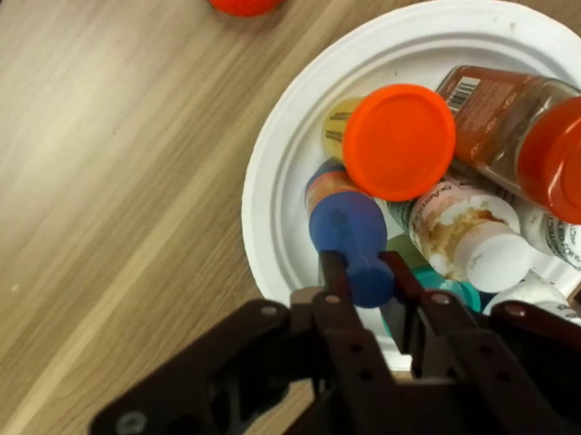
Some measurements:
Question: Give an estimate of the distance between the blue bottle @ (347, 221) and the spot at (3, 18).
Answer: Looks like 0.192m.

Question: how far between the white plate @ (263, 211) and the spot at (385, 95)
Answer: 0.095m

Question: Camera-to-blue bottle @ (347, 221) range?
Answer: The blue bottle @ (347, 221) sits about 0.178m away.

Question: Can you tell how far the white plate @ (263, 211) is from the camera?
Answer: Its depth is about 0.242m.

